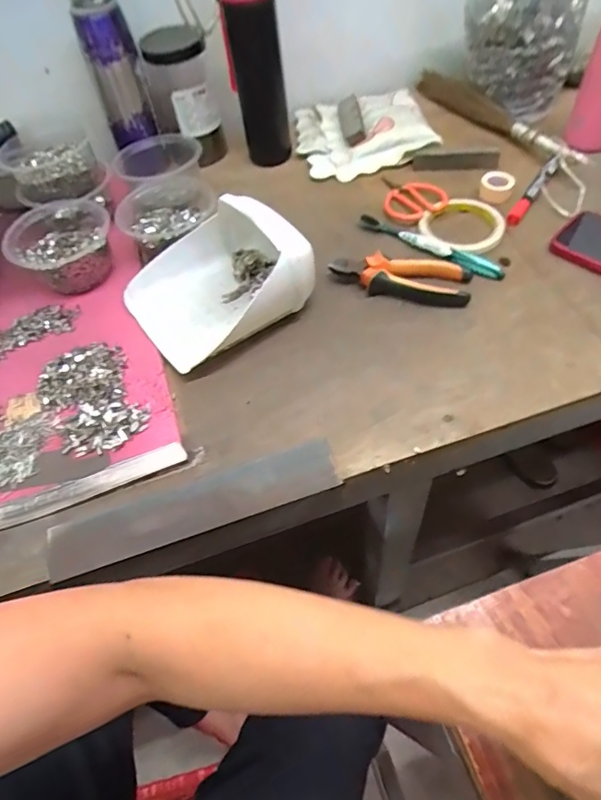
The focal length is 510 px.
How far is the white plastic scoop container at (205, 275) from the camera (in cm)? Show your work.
Opposite edges: (156, 348), (291, 224)
True size ≈ 19.0 cm
Size in the image = √((291 - 156)² + (348 - 224)²) = 183 px
Depth = focal length × true size / size in the image = 510 × 19.0 / 183 = 53.0 cm
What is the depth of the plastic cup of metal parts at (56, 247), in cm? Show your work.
Opposite edges: (1, 247), (110, 247)
True size ≈ 12.6 cm
Size in the image = 110 - 1 = 109 px
Depth = focal length × true size / size in the image = 510 × 12.6 / 109 = 59.0 cm
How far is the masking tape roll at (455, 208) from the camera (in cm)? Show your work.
Opposite edges: (424, 213), (502, 238)
True size ≈ 9.8 cm
Size in the image = √((502 - 424)² + (238 - 213)²) = 82 px
Depth = focal length × true size / size in the image = 510 × 9.8 / 82 = 61.0 cm
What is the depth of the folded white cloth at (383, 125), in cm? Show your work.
Opposite edges: (295, 151), (430, 126)
True size ≈ 19.9 cm
Size in the image = √((430 - 295)² + (151 - 126)²) = 137 px
Depth = focal length × true size / size in the image = 510 × 19.9 / 137 = 74.1 cm
